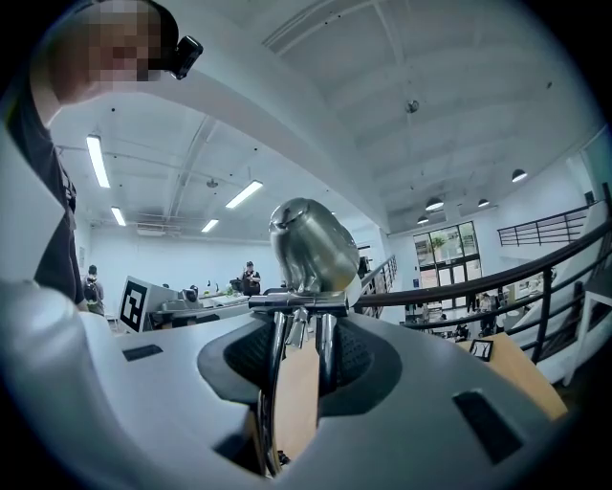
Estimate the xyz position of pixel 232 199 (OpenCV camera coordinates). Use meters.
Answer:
(-1.555, -0.903, 2.861)

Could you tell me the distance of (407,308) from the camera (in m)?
6.260

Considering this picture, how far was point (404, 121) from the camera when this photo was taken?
6.729ft

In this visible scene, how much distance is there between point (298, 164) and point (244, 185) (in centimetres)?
324.0

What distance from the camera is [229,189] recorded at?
12.589ft

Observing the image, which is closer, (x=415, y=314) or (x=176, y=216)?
(x=176, y=216)

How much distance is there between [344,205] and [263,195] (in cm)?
327.5

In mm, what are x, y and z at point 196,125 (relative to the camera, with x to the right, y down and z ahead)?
(-1678, -1788, 1551)

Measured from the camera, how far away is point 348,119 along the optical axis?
6.977 feet

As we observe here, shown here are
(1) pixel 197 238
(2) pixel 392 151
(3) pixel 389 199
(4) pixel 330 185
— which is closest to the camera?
(4) pixel 330 185

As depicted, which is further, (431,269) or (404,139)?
(431,269)

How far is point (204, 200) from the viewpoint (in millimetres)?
4074

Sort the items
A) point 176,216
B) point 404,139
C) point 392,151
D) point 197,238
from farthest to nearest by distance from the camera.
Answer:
point 197,238, point 176,216, point 392,151, point 404,139

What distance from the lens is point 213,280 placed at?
17.209 feet

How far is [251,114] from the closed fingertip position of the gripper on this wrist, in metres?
1.022

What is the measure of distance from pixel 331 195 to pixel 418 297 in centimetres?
489.8

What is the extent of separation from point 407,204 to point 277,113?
24.774 ft

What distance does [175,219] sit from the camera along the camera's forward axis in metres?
4.252

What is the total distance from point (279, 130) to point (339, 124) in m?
2.210

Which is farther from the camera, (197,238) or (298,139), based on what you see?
(197,238)

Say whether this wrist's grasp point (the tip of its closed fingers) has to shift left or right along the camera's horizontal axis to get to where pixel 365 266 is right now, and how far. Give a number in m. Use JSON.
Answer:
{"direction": "right", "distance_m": 1.621}

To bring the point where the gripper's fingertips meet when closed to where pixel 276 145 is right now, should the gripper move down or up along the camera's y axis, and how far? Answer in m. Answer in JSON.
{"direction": "up", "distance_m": 0.765}

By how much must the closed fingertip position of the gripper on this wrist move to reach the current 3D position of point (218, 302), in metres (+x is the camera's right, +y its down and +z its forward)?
(-1.888, 1.293, 2.643)

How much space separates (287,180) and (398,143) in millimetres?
3053

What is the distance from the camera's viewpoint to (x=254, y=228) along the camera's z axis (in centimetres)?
664.6

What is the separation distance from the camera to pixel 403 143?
2659 mm

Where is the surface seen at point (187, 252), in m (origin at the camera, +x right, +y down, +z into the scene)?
(-4.617, 0.424, 4.776)
